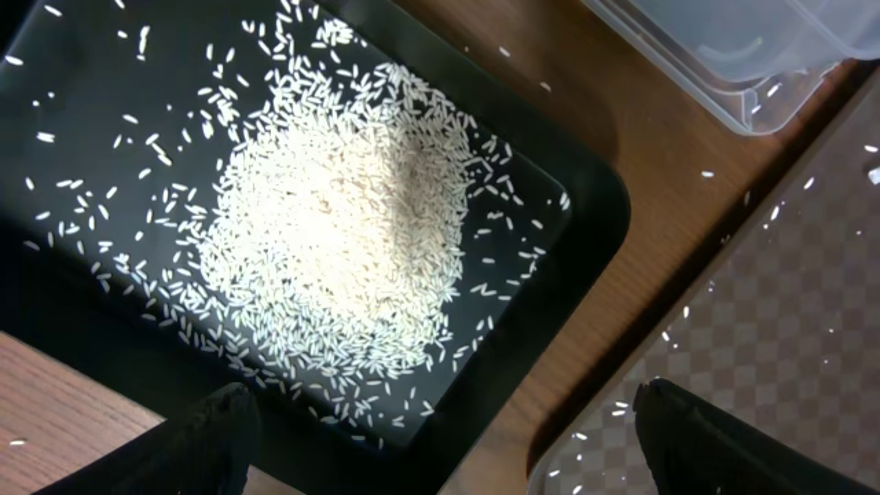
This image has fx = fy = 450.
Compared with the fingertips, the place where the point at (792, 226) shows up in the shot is higher.
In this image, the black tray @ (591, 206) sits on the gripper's right.
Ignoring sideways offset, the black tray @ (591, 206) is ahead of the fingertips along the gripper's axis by 12.9 centimetres.
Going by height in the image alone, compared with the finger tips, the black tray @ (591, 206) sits higher.
